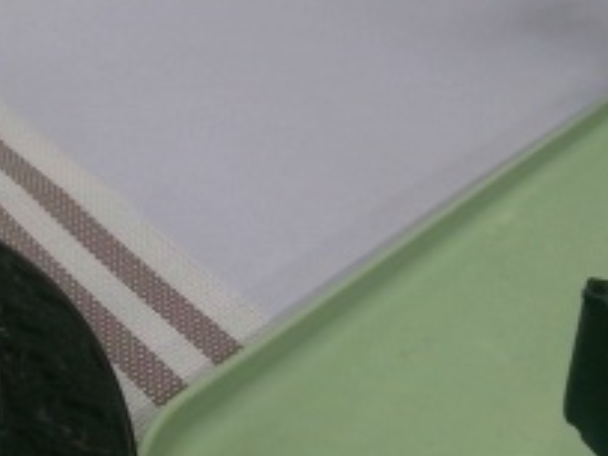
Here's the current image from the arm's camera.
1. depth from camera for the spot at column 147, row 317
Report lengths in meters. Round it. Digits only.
0.19
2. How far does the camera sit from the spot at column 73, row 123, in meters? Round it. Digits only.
0.27
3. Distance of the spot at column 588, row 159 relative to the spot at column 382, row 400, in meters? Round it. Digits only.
0.20
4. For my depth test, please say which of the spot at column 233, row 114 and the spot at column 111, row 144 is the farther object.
spot at column 233, row 114
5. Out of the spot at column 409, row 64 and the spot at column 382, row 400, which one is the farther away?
spot at column 409, row 64
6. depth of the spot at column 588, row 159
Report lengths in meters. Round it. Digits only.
0.33
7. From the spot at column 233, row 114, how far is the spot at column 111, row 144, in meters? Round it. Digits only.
0.06
